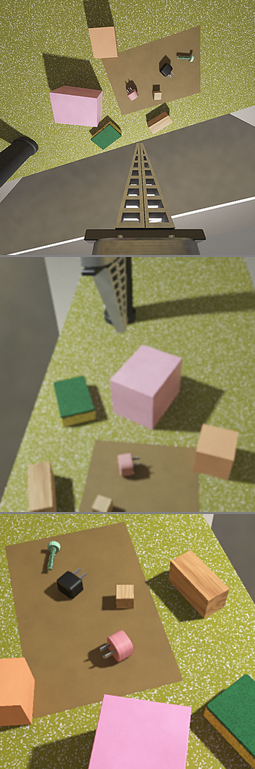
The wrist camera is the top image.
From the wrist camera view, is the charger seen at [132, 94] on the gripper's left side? Yes
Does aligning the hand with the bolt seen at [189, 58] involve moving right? Yes
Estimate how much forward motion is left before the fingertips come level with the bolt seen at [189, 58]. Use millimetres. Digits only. 318
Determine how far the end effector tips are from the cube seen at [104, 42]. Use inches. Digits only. 11.4
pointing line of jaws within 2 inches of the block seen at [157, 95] No
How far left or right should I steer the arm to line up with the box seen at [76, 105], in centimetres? left 17.1
